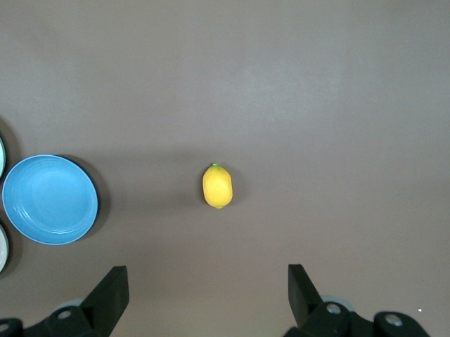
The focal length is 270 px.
Would the lemon at pixel [218, 187] overhang the gripper more than the blue plate at pixel [50, 201] does? -> no
When packing a bag, which of the lemon at pixel [218, 187] or the blue plate at pixel [50, 201] is the bulkier item to fit in? -> the blue plate
